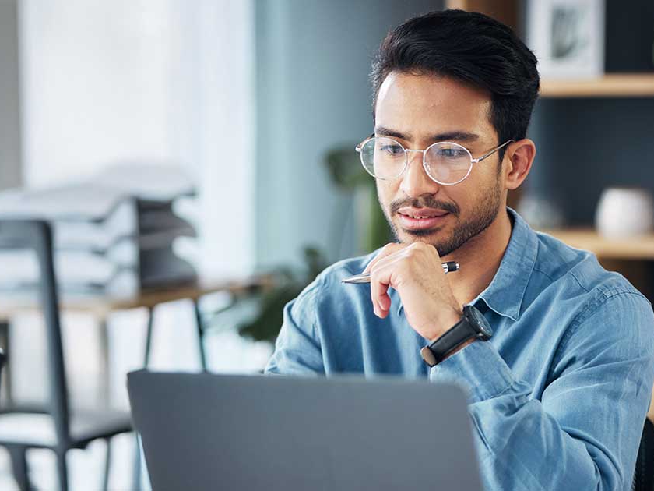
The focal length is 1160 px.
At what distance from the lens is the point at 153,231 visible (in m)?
2.72

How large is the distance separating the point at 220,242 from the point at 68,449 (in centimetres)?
161

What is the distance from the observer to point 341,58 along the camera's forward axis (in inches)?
151

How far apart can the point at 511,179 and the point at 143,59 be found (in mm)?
2427

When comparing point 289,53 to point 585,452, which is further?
point 289,53

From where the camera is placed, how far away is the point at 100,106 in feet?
12.4

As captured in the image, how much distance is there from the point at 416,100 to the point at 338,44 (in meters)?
2.41

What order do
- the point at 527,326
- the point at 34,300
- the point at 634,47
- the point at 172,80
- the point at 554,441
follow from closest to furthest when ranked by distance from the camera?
the point at 554,441 → the point at 527,326 → the point at 34,300 → the point at 634,47 → the point at 172,80

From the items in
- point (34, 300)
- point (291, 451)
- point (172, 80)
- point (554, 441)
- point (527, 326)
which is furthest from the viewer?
point (172, 80)

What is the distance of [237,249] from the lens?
3.97m

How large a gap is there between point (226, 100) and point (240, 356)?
87cm

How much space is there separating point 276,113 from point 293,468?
3.11 m

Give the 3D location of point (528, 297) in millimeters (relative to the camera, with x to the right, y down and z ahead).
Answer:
(263, 68, 1510)

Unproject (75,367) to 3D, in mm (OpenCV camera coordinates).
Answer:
(-826, 401, 3824)

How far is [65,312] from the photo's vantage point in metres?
2.54

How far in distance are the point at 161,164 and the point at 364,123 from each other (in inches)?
41.0

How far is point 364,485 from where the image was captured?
3.00ft

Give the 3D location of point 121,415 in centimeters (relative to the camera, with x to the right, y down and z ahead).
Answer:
(-45, 37, 256)

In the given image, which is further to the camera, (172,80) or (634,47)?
(172,80)

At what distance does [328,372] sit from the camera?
61.4 inches

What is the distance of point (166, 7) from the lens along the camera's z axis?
12.4ft

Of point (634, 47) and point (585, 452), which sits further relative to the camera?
point (634, 47)

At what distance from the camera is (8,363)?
2.72 metres
